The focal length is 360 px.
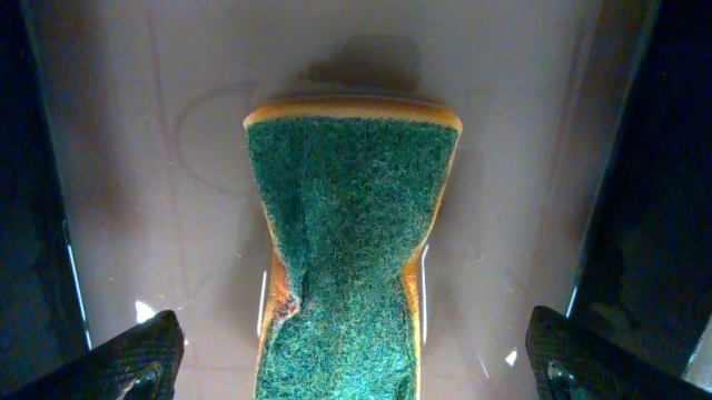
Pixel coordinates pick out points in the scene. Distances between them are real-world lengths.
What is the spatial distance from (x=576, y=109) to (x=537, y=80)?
0.59 inches

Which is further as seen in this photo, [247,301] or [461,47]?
[247,301]

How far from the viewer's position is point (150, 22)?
102 mm

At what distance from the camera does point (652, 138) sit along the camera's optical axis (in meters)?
0.097

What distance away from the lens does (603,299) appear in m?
0.113

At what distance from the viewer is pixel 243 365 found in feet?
0.456

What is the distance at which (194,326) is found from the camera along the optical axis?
13.4 cm

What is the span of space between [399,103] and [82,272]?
12.4cm

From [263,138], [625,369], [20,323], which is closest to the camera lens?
[625,369]

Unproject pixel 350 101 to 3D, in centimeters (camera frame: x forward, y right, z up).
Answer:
(10.1, -0.2, 2.8)

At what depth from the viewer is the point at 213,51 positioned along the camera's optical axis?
104 mm

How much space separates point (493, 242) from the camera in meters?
0.119

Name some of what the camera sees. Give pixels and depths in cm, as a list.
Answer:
- green-faced yellow sponge [350,223]: 9.3 cm

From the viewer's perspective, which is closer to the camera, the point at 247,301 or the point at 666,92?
the point at 666,92

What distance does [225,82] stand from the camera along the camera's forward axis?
10.6 cm

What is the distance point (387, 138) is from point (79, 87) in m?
0.095

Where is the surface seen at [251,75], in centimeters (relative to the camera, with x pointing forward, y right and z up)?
(10.5, -3.1, 3.7)

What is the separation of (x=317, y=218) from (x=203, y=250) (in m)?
0.054
